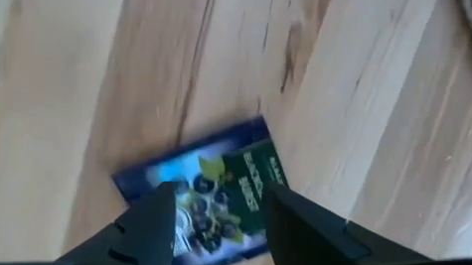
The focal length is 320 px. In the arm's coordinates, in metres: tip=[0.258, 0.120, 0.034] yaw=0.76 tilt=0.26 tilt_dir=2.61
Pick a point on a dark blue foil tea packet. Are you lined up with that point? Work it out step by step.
Dark blue foil tea packet: at (222, 169)
Spot straight below the gripper: (224, 171)
Gap right in the picture ≈ -0.001 m
Gap up in the picture ≈ 0.001 m
Picture right, in the arm's axes = (cos(yaw), sin(yaw)) = (cos(0.76), sin(0.76)) = (0.725, 0.689)
Picture up, in the arm's axes = (-sin(yaw), cos(yaw)) = (-0.689, 0.725)
Move = gap right × picture right + gap up × picture up = -0.001 × (0.725, 0.689) + 0.001 × (-0.689, 0.725) = (-0.001, 0.000) m
Target = tip + move = (0.258, 0.120) + (-0.001, 0.000) = (0.257, 0.120) m
Distance to move = √((-0.001)² + 0.000²) = 0.001 m
Lined up (within 0.02 m)? 0.001 < 0.02, so yes
